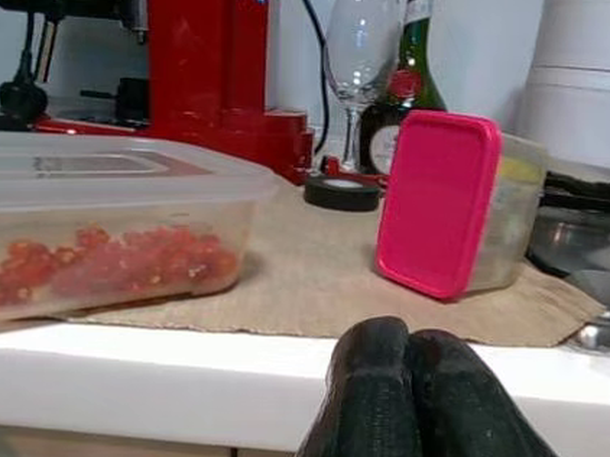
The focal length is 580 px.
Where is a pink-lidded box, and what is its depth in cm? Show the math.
Position in the image: (464, 188)
Edges: (437, 296), (482, 117)
Span in the image = sqrt((482 - 437)^2 + (296 - 117)^2) = 185 px
Actual span: about 9.2 cm
Depth = focal length * actual span / span in the image = 580 * 9.2 / 185 = 28.8 cm
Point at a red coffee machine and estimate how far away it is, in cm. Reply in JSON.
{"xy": [201, 16], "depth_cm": 50.9}
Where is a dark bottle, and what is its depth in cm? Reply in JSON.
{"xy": [414, 88], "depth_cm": 62.2}
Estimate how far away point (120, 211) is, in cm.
22.8
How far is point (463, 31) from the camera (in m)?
0.704
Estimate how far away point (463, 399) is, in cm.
7.3
